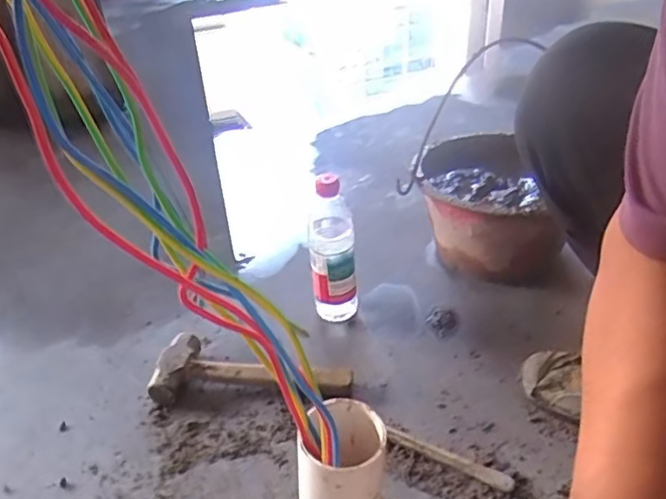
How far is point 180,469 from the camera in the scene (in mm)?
662

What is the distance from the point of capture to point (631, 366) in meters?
0.335

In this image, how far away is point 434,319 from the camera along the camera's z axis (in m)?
0.861

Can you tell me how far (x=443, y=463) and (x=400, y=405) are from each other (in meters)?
0.097

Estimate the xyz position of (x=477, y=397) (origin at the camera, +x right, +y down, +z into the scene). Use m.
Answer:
(0.180, 0.185, 0.731)

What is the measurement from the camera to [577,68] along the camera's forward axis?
456 millimetres

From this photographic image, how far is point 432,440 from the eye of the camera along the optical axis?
2.215 ft

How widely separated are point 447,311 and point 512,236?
14.7 centimetres

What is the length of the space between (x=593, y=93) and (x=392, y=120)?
39.72 inches

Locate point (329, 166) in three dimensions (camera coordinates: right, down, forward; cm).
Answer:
(-0.7, -18.2, 128.7)

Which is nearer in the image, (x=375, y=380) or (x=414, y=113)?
(x=375, y=380)

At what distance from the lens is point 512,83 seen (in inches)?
63.75

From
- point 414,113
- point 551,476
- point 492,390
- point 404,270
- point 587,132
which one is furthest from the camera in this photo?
point 414,113

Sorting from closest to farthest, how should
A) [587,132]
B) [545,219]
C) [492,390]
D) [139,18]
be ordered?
[587,132], [492,390], [545,219], [139,18]

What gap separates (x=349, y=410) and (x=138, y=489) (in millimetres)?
409

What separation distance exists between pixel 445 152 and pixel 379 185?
24.7 centimetres

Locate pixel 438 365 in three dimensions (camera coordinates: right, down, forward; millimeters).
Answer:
(140, 154, 781)

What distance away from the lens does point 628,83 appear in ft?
1.509

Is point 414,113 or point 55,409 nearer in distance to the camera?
point 55,409

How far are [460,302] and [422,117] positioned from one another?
67.9 centimetres

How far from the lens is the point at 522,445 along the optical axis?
0.671 m

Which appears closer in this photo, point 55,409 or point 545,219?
point 55,409

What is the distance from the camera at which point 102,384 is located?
788 mm
